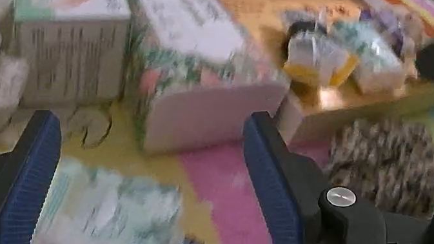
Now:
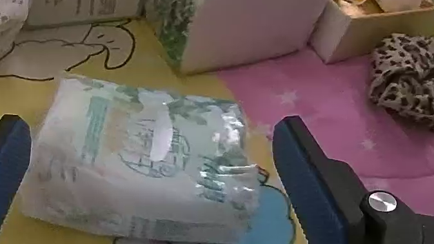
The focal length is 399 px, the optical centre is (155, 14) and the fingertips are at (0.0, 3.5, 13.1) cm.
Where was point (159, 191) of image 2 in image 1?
out of view
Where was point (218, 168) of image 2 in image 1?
[147, 239]
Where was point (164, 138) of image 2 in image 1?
[108, 211]
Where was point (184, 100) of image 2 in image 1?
[130, 183]
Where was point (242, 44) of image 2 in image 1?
[199, 133]
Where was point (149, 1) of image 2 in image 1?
[127, 89]
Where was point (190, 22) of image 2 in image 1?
[147, 118]
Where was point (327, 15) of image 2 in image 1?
[285, 107]
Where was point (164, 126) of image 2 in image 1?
[110, 202]
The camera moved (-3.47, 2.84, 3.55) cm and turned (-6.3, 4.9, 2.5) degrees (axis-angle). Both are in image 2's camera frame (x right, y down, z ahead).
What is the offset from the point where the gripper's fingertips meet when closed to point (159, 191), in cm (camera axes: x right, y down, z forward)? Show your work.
Match in image 1: out of view, so can't triangulate
Depth ≈ 11.3 cm
Right of the camera ≈ 0.1 cm
Down from the camera ≈ 5.4 cm
Offset = (right, down, depth) - fingertips = (0.1, 5.4, 11.3) - (0.0, 3.5, 13.1) = (0.1, 1.9, -1.8) cm
Is that point where the fingertips would close? maybe
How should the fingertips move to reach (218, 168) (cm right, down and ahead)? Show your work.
Match in image 1: (147, 239)
Lens distortion: large, but it has little effect on this depth
Corrected for the turn = (147, 239) rotated by (6.3, -4.9, -2.5) degrees = (122, 186)
Disparity in x = 122 - 218 = -96 px
Pixels from centre = 122 - 155 = -33 px
Depth = (focal length · move right - pixels from centre · move ahead) / disparity = (399 · (-3.47) - (-33) · 3.55) / (-96) = (-1384.53 - (-117.15)) / (-96) = -1267.38 / (-96) = 13.2 cm
Right of the camera ≈ 2.2 cm
Down from the camera ≈ 5.4 cm
Offset = (right, down, depth) - fingertips = (2.2, 5.4, 13.2) - (0.0, 3.5, 13.1) = (2.2, 1.9, 0.1) cm
Is that point where the fingertips would close? no
